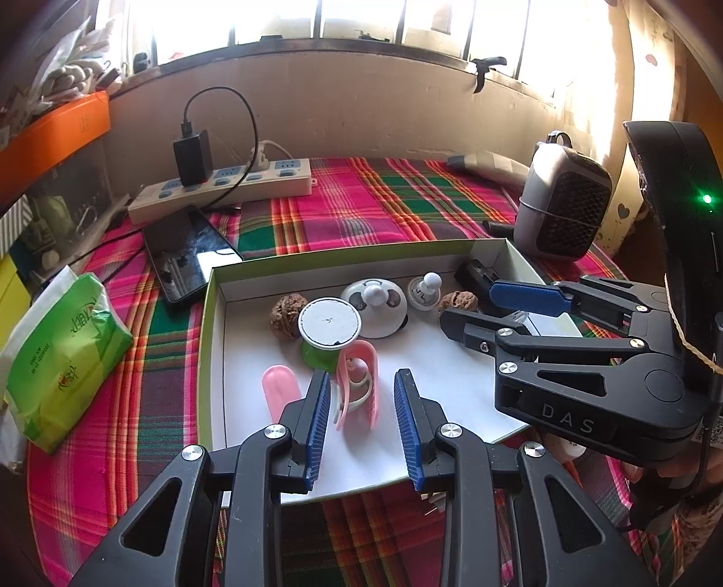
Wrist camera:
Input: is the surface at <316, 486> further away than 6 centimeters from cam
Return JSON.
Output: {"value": true}
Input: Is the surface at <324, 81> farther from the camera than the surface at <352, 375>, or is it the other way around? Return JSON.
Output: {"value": "surface at <324, 81>"}
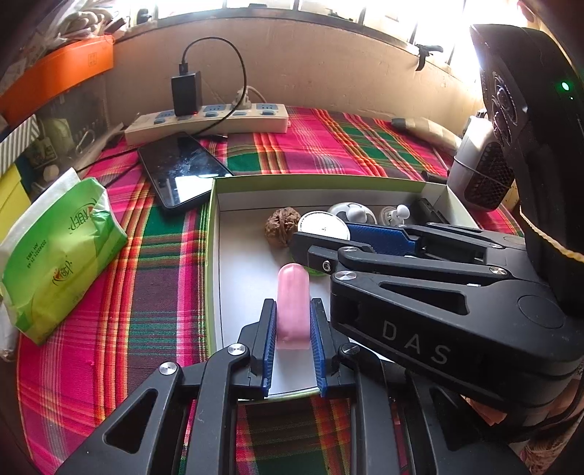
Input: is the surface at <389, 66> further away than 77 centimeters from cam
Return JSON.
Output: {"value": false}
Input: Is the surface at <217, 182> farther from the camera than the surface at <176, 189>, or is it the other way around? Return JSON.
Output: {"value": "surface at <176, 189>"}
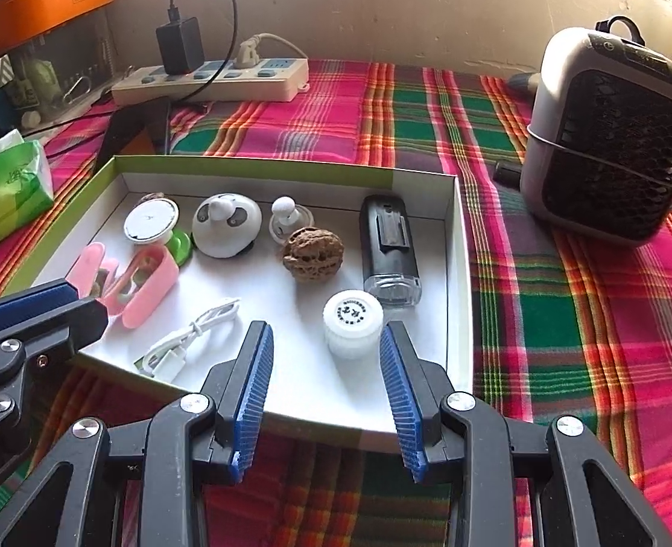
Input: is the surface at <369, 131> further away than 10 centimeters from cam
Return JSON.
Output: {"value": true}
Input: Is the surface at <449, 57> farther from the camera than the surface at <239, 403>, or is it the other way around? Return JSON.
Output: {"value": "surface at <449, 57>"}
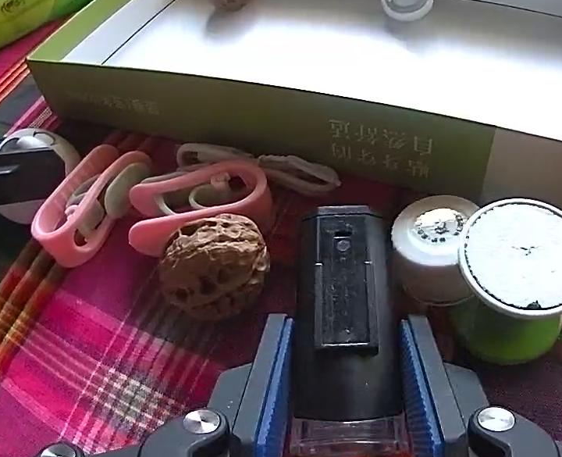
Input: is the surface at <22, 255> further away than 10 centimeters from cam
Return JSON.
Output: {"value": true}
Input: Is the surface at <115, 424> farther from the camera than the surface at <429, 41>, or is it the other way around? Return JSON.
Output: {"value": "surface at <429, 41>"}
